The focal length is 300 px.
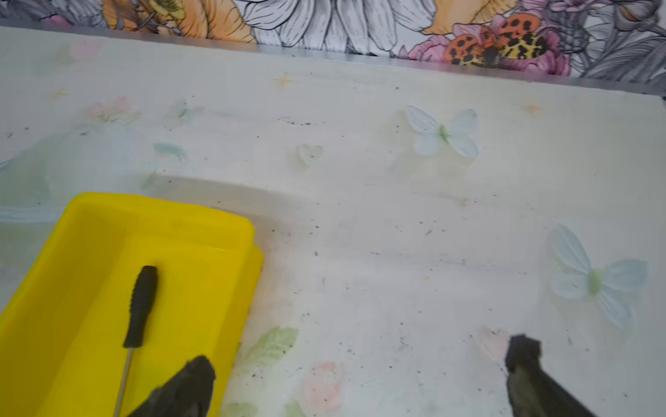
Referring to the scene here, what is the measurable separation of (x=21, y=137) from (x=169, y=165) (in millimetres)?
208

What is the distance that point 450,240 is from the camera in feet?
1.098

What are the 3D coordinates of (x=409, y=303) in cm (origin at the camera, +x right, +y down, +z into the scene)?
(8.2, 9.4, 31.2)

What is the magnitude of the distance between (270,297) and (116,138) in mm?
296

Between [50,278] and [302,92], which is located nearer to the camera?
[50,278]

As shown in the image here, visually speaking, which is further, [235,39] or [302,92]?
[235,39]

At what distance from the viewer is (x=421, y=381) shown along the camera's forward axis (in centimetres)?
28.5

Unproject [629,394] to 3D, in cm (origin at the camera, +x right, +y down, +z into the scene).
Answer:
(28.4, 16.6, 26.5)

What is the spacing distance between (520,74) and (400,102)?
0.196 m

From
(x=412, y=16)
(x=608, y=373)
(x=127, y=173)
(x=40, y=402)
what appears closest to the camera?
(x=608, y=373)

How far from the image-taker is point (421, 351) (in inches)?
11.60

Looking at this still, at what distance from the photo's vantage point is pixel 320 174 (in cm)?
38.0

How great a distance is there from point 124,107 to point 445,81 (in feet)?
1.507

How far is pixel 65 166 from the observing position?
408mm

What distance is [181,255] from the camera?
0.350m

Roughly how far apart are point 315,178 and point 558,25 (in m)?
0.411

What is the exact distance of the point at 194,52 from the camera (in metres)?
0.475

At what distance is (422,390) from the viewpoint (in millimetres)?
282

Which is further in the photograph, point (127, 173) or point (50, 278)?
point (127, 173)

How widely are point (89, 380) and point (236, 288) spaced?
0.178 meters

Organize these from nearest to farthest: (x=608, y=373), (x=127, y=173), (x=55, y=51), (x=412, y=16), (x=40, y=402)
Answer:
(x=608, y=373)
(x=40, y=402)
(x=127, y=173)
(x=412, y=16)
(x=55, y=51)

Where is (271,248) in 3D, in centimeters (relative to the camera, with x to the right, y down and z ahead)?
(-6.7, 4.2, 34.7)

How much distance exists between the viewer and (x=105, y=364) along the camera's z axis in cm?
31.6
